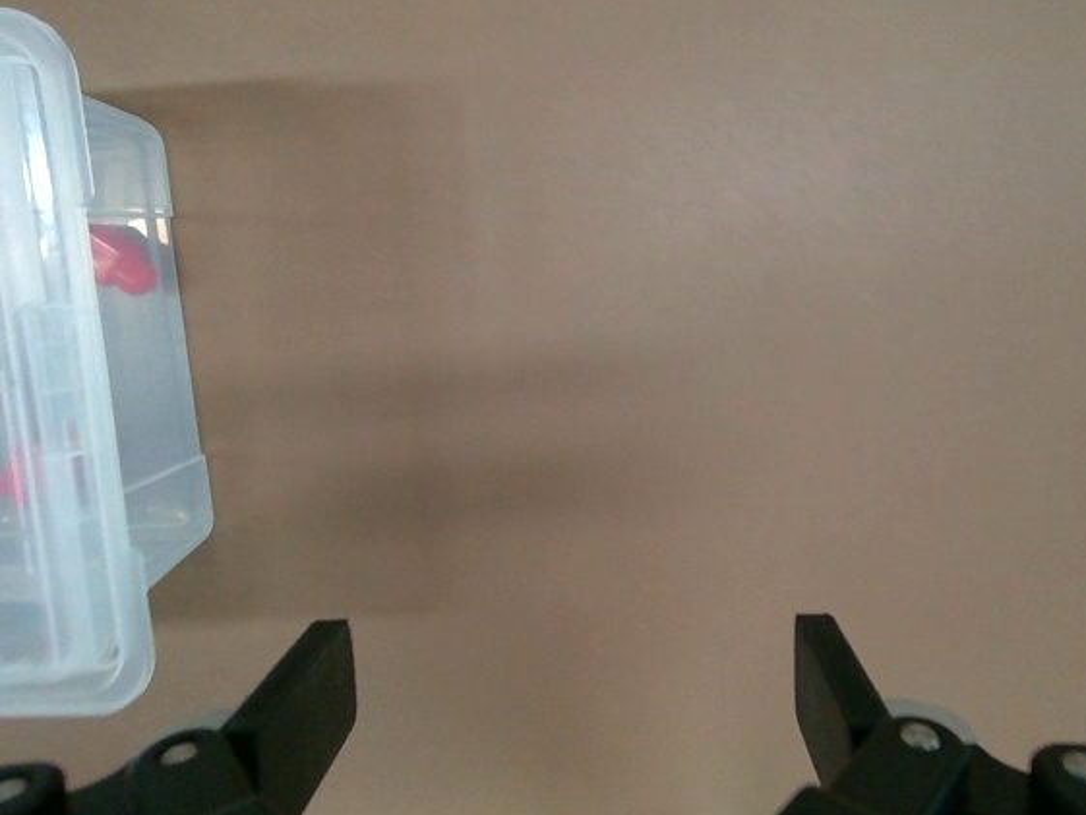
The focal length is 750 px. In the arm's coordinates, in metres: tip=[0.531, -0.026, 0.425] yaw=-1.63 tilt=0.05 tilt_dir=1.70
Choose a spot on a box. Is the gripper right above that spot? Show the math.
Box: at (105, 490)
Going straight down, the gripper lands at: (634, 365)
Gap right in the image: about -0.303 m
Gap up in the image: about -0.047 m
Image right, in the arm's axes = (cos(yaw), sin(yaw)) = (cos(-1.63), sin(-1.63)) = (-0.059, -0.998)
Image up, in the arm's axes = (-sin(yaw), cos(yaw)) = (0.998, -0.059)
Move = gap right * image right + gap up * image up = -0.303 * (-0.059, -0.998) + (-0.047) * (0.998, -0.059) = (-0.029, 0.305) m
Target = tip + move = (0.531, -0.026) + (-0.029, 0.305) = (0.502, 0.279) m
Length of the move = sqrt((-0.029)^2 + 0.305^2) = 0.306 m
Lined up (within 0.02 m)? 0.306 >= 0.02, so no
